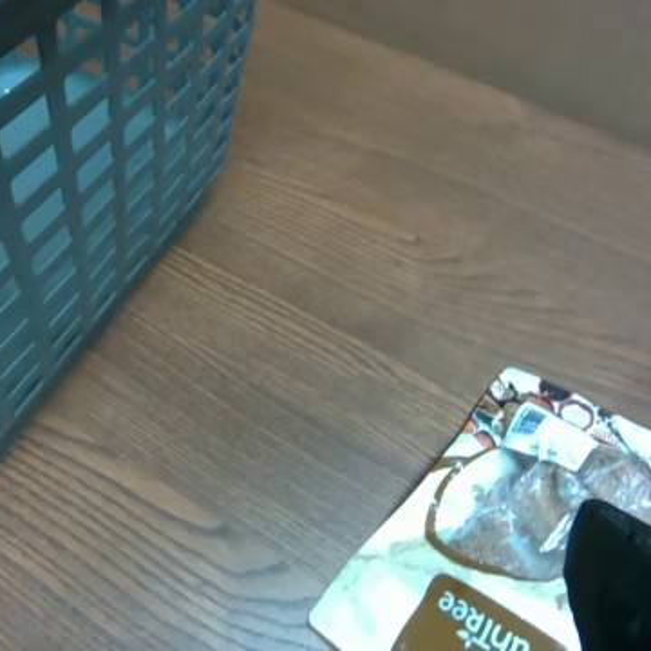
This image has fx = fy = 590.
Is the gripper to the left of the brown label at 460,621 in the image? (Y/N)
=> Y
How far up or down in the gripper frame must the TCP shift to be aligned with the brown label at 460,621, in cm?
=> 19.0 centimetres down
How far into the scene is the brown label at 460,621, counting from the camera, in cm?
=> 29.3 centimetres
